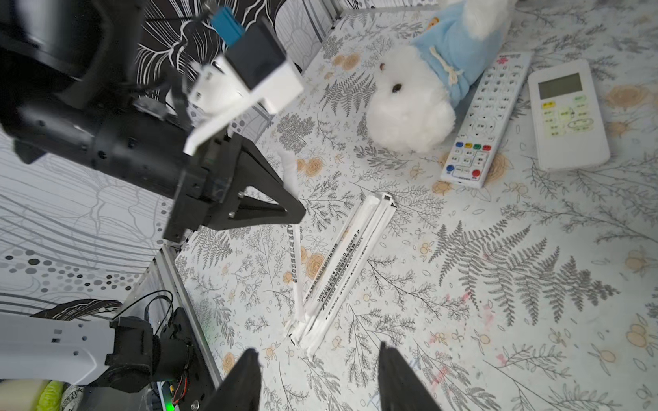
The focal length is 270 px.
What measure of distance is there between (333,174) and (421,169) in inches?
5.87

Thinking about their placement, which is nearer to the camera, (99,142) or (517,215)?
(99,142)

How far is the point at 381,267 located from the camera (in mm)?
358

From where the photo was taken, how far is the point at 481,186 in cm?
32.6

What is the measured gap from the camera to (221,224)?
218 millimetres

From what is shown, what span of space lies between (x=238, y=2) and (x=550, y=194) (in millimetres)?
654

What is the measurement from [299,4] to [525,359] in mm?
768

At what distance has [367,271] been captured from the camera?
0.365m

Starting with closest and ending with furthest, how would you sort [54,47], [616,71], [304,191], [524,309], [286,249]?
[54,47] → [524,309] → [616,71] → [286,249] → [304,191]

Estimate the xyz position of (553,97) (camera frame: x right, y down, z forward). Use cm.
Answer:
(25.7, -11.6, 31.5)

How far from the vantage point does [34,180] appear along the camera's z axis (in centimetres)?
48.1

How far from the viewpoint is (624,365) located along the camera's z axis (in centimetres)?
22.1

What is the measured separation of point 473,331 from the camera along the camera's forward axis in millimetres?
279

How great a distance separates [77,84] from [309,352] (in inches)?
13.77

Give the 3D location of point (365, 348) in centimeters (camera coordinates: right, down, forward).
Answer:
(4.4, 16.6, 32.7)

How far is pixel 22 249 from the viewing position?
0.506 metres

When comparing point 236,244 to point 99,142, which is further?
point 236,244

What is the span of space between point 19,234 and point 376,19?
0.830 m

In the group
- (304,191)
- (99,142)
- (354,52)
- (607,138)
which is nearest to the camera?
(99,142)

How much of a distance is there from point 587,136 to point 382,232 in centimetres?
23.5

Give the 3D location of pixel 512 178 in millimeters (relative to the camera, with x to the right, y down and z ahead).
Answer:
(214, -29, 319)

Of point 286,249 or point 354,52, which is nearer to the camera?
point 286,249

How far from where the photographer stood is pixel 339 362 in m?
0.336
